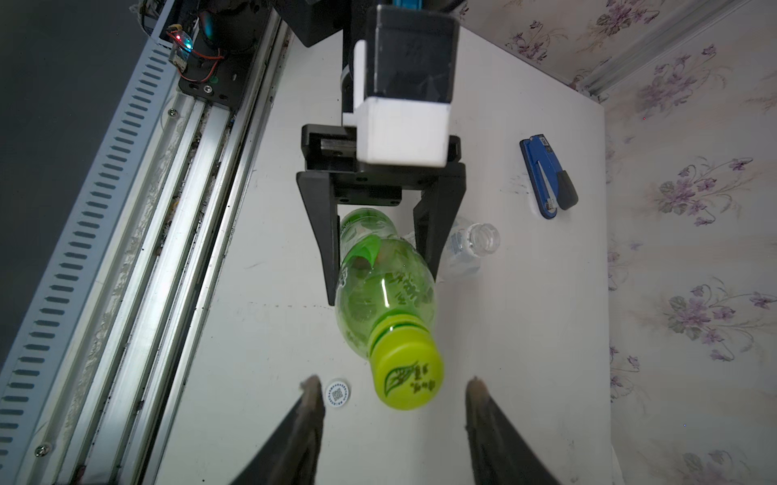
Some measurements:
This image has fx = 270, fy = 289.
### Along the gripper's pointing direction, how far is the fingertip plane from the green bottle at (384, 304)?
4.1 cm.

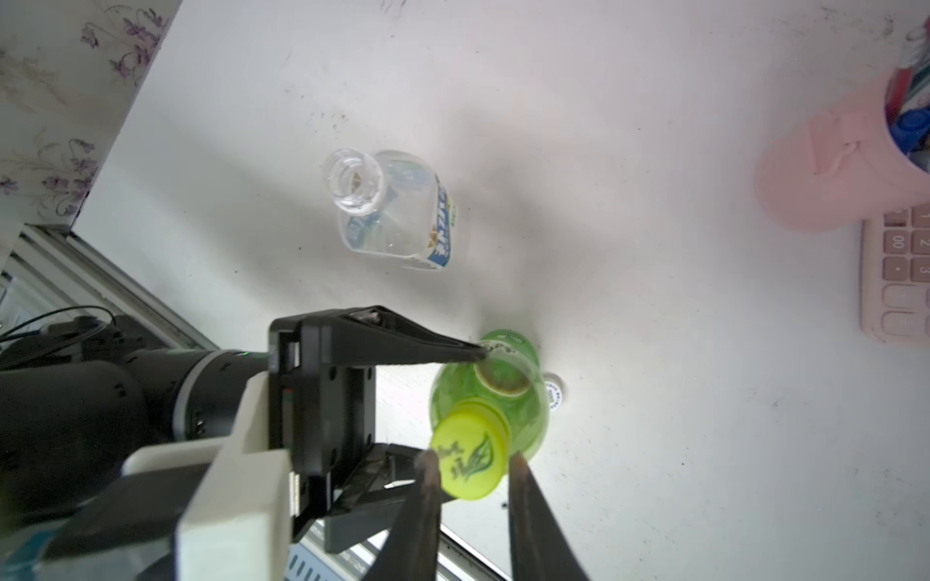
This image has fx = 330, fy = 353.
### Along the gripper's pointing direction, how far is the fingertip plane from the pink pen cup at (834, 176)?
20.2 cm.

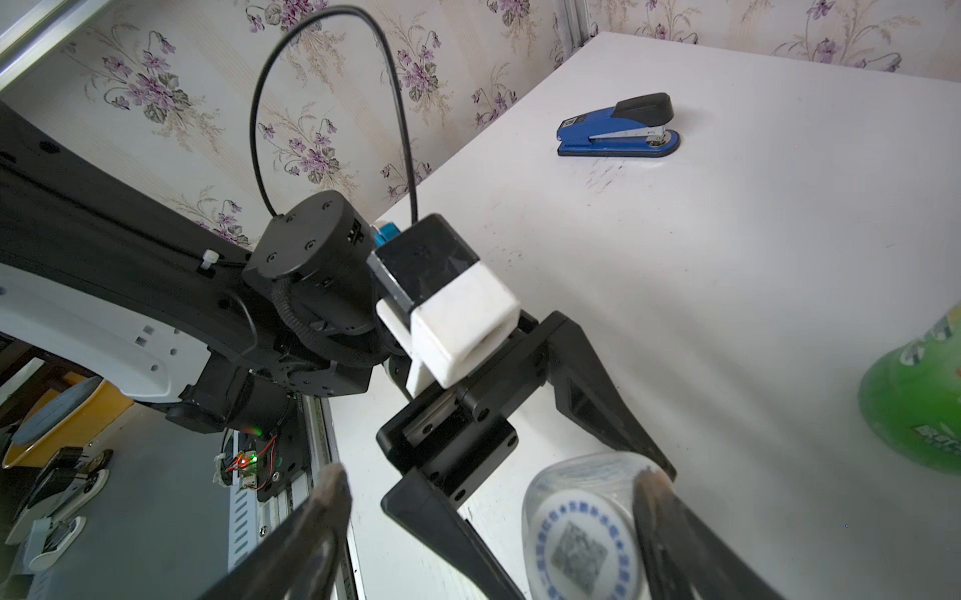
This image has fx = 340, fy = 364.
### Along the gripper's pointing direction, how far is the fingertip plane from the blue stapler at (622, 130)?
40.0 cm.

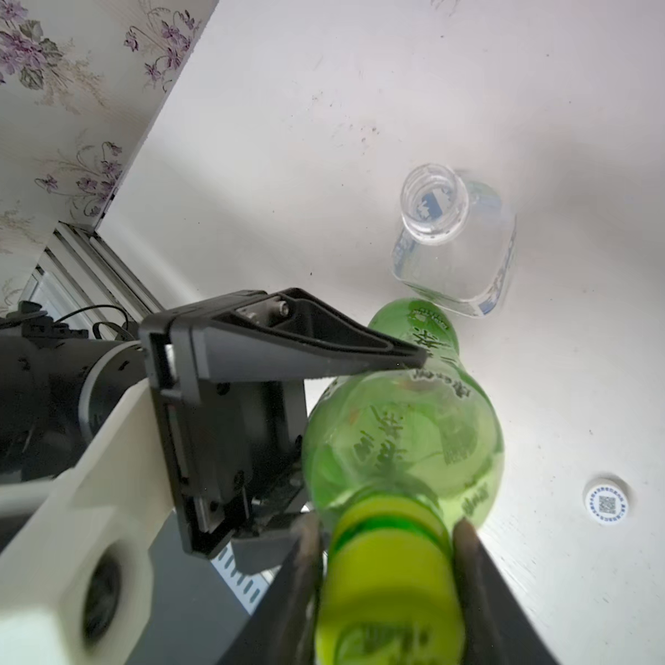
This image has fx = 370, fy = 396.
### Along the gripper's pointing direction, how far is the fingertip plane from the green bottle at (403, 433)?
2.6 cm.

